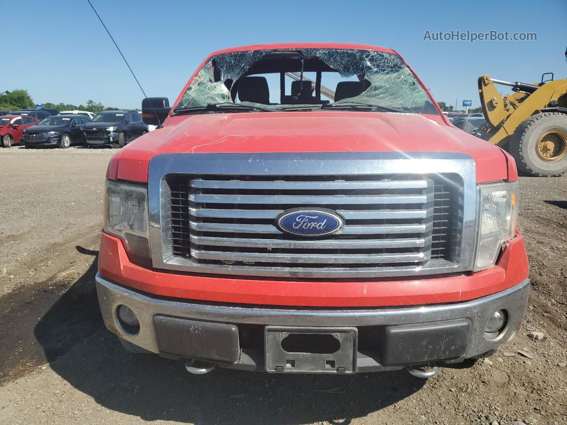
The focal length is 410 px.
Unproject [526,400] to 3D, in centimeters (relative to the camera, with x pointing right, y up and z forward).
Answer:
(133, -103, 222)

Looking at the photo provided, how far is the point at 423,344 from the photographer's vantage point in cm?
175

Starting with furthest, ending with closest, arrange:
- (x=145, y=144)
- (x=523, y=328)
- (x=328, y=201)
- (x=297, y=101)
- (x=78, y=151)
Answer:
(x=78, y=151), (x=297, y=101), (x=523, y=328), (x=145, y=144), (x=328, y=201)

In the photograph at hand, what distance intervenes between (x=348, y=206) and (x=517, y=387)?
1578 mm

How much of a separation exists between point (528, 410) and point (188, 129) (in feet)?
7.77

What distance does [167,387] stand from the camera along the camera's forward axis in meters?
2.39

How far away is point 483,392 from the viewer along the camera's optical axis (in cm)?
230

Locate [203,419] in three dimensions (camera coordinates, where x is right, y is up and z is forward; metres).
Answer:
(-0.42, -1.09, 2.14)

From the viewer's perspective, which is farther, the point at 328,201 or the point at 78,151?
the point at 78,151

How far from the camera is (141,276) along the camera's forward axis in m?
1.89

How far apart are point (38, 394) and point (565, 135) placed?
1113 centimetres

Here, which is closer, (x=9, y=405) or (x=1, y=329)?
(x=9, y=405)

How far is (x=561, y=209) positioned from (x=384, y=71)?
15.4ft

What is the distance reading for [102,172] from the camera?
36.1 feet

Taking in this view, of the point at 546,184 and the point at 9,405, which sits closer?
the point at 9,405

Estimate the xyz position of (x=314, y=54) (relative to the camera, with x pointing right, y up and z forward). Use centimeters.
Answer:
(27, 141, 362)

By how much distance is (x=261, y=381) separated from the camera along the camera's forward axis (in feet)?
8.04

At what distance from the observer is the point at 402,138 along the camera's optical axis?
190 centimetres

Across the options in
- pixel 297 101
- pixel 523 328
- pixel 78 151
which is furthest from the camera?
pixel 78 151

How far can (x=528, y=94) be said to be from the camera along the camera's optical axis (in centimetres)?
1052

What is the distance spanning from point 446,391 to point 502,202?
116 centimetres

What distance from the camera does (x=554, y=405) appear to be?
7.14ft

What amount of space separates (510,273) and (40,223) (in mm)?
5909
